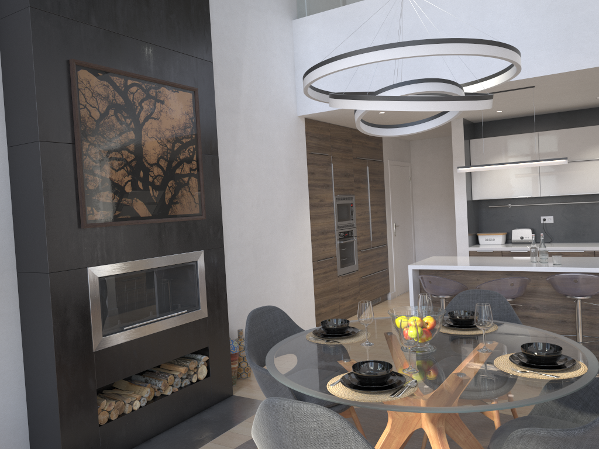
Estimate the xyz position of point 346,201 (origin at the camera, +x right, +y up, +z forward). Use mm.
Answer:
(602, 291, 6713)

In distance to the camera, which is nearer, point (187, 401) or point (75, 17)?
point (75, 17)

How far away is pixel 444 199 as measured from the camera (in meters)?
8.57

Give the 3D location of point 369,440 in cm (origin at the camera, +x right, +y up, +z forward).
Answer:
(44, -135, 325)

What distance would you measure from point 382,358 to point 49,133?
7.14ft

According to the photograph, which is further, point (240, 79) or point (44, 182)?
point (240, 79)

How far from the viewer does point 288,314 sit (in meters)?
5.50

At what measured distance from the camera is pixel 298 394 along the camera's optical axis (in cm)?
281

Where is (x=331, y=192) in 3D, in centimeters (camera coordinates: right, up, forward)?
(40, 40, 640)

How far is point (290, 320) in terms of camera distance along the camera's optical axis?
330 centimetres

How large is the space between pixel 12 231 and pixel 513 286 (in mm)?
3861

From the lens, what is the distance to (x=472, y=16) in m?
4.72

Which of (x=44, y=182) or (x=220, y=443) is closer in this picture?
(x=44, y=182)

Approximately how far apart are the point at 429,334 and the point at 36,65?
99.3 inches

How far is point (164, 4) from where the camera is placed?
368 centimetres

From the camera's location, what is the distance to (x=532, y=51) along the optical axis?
448 centimetres

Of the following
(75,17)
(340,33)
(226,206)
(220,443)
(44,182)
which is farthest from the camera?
(340,33)

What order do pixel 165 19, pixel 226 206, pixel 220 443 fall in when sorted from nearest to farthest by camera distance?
pixel 220 443, pixel 165 19, pixel 226 206

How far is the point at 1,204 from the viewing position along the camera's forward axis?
9.82 feet

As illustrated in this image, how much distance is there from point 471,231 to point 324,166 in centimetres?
216

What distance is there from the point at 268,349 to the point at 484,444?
4.63 ft

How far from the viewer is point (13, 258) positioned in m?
3.04

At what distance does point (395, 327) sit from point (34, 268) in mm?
2046
